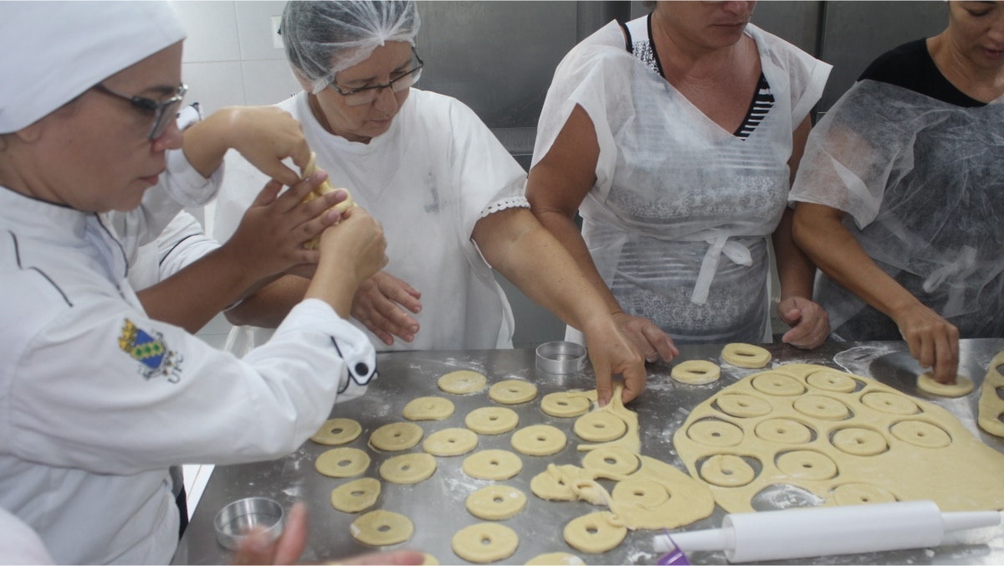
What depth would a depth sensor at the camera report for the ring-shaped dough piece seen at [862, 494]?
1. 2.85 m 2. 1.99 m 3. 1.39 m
3
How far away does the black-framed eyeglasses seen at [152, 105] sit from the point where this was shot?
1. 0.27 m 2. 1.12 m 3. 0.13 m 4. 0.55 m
2
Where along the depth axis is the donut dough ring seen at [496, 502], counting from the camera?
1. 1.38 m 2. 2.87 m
1
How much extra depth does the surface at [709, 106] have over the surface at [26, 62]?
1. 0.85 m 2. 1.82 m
1
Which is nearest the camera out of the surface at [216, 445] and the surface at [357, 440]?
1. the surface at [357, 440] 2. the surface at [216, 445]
2
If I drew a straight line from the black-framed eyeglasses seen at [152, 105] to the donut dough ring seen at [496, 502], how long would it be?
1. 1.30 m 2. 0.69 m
2
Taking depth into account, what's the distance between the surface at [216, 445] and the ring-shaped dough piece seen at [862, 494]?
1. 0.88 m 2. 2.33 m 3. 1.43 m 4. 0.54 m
1
